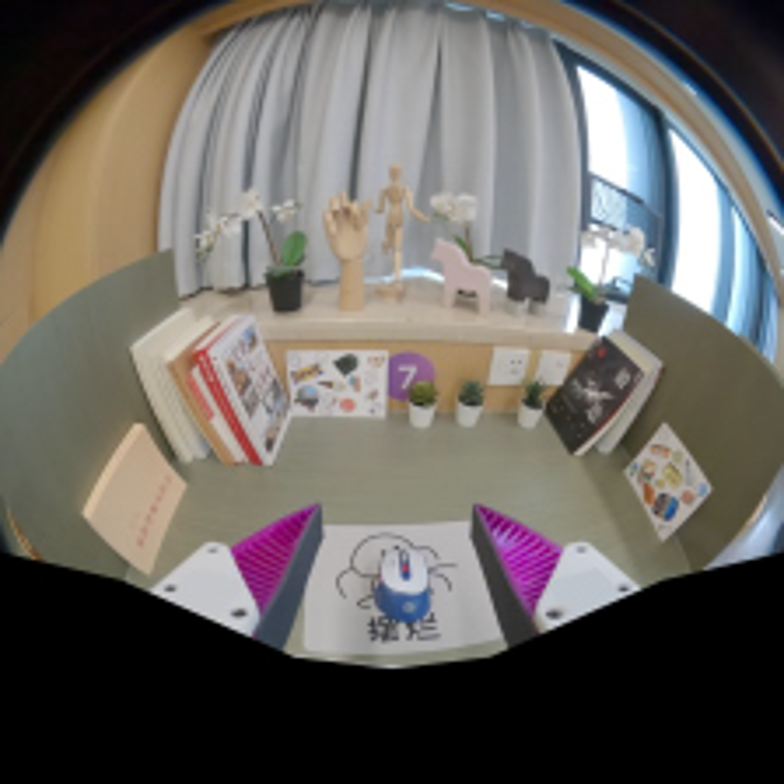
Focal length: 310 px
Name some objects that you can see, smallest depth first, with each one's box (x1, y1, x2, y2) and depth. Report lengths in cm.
1. white paper with drawing: [304, 522, 500, 654], 31.0 cm
2. blue and white computer mouse: [374, 546, 430, 623], 32.3 cm
3. beige book: [164, 318, 238, 466], 41.1 cm
4. red and white book: [189, 368, 248, 462], 44.0 cm
5. red and white book: [192, 315, 290, 466], 45.8 cm
6. wooden hand model: [322, 192, 371, 312], 52.5 cm
7. black book: [546, 336, 644, 455], 55.5 cm
8. potted white orchid: [196, 189, 308, 312], 57.4 cm
9. potted white orchid: [567, 228, 654, 332], 59.1 cm
10. wooden mannequin figure: [374, 164, 430, 298], 59.2 cm
11. potted white orchid: [430, 192, 500, 266], 59.4 cm
12. black horse figurine: [500, 248, 550, 304], 61.2 cm
13. pink horse figurine: [430, 238, 490, 315], 61.9 cm
14. small potted succulent: [410, 382, 438, 427], 62.3 cm
15. small potted succulent: [518, 382, 546, 427], 62.6 cm
16. white paper with drawing: [287, 350, 388, 416], 63.2 cm
17. small potted succulent: [455, 382, 483, 427], 63.8 cm

